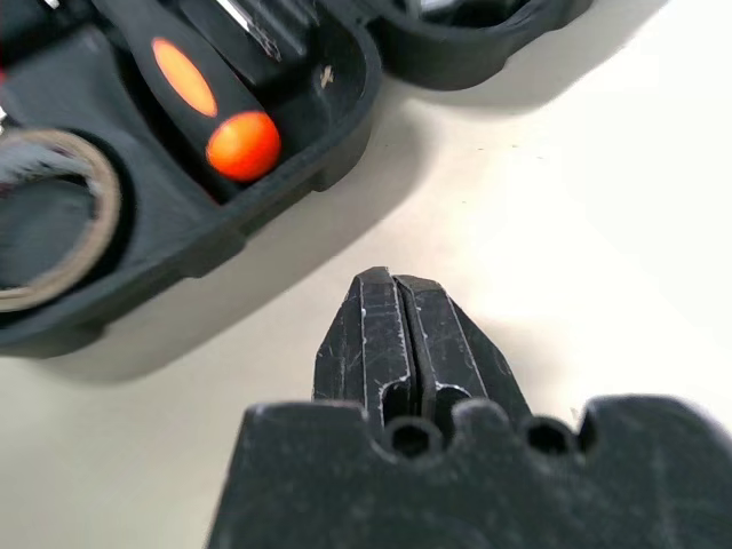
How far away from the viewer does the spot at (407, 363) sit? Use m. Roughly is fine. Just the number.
0.07
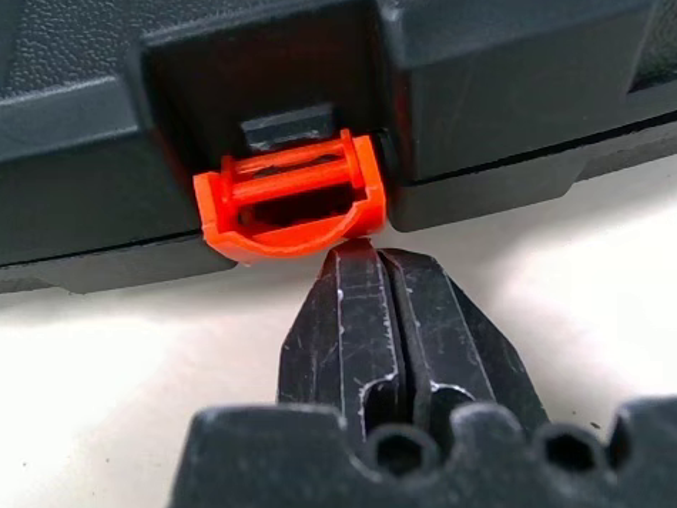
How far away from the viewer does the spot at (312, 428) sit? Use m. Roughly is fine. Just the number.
0.05
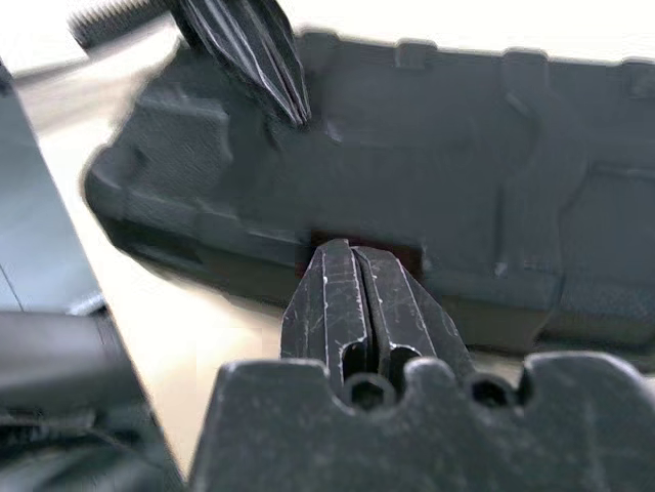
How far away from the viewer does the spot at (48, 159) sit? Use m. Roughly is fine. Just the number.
0.23
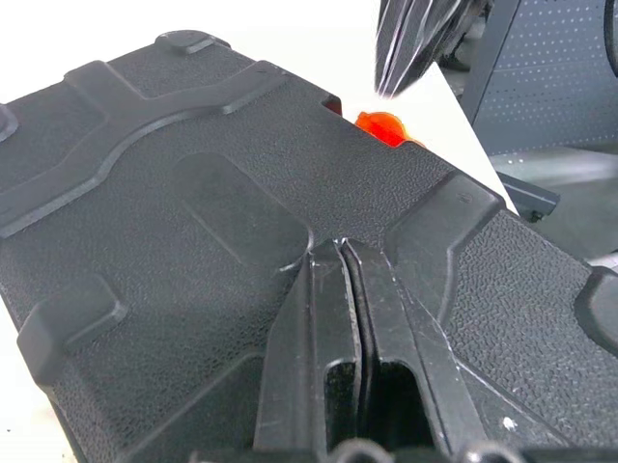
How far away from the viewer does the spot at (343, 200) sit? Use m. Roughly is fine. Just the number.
0.13
